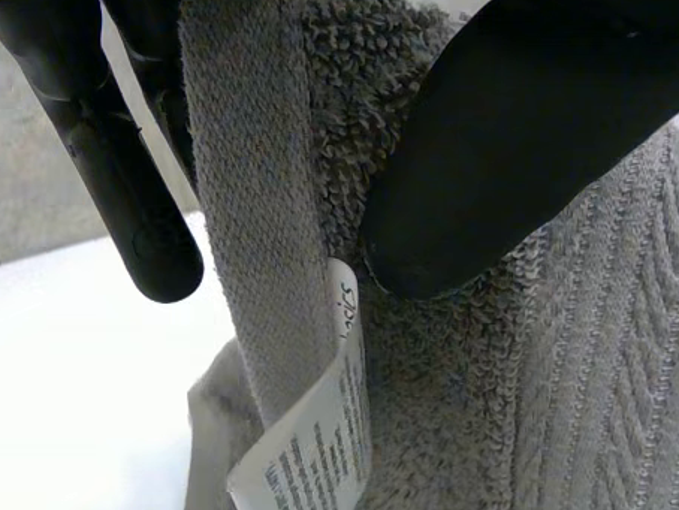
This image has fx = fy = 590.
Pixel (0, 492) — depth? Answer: 33.6 cm
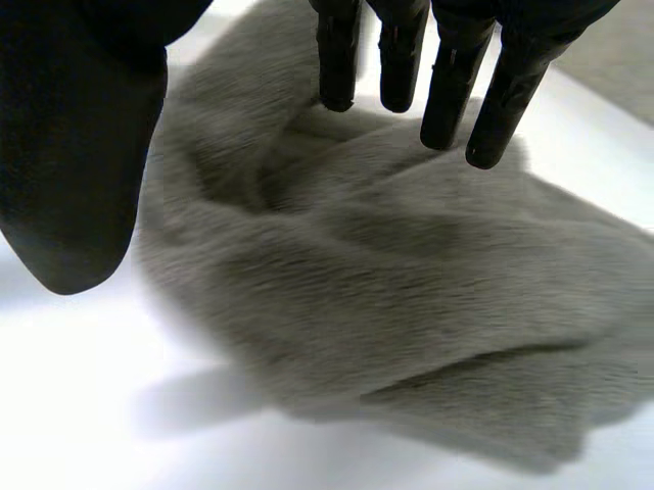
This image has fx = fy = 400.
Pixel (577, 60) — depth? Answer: 73.5 cm
